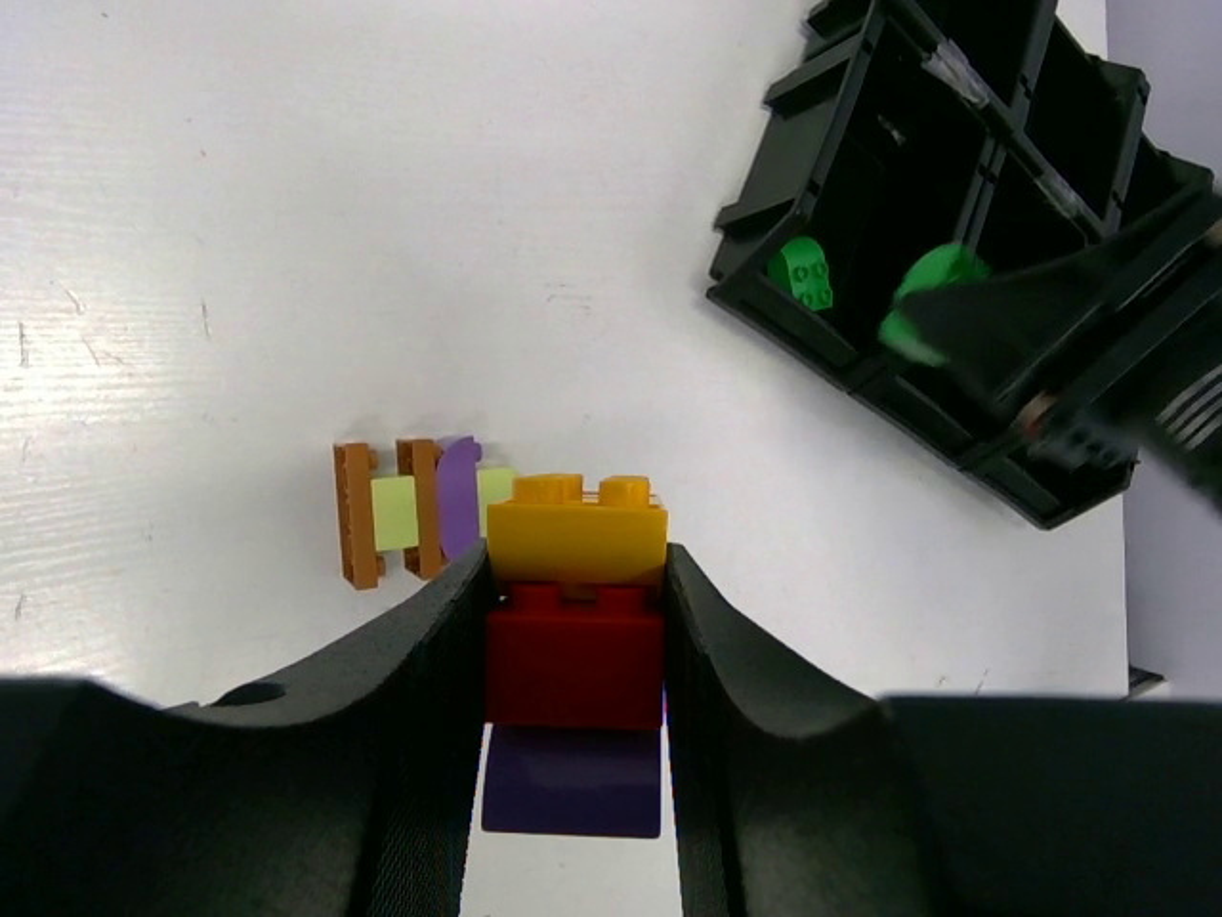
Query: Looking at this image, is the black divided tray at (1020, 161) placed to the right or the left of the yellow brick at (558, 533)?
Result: Right.
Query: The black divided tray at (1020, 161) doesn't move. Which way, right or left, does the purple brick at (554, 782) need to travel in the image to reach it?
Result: Right.
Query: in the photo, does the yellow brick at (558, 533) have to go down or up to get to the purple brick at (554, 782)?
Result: Down.
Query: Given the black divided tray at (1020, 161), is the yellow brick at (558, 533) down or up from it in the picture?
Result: Down.
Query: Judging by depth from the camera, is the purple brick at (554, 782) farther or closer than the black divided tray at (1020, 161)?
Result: Closer.
